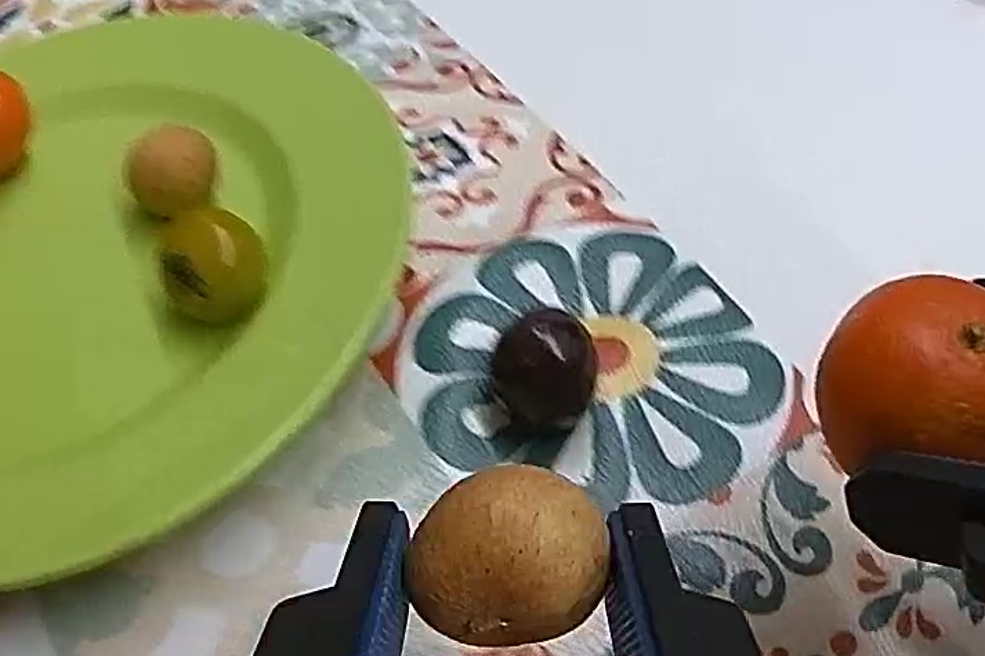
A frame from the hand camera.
In the camera's image, would moving the tangerine at (933, 366) straight to the left head it toward the brown round fruit at (511, 554)?
Answer: yes
After rotating the photo 90 degrees clockwise, is the tangerine at (933, 366) lower or higher than the brown round fruit at (511, 554)?
Answer: lower
If the picture loses rows of pixels from its bottom, does the tangerine at (933, 366) outlast the brown round fruit at (511, 554)?
Answer: yes
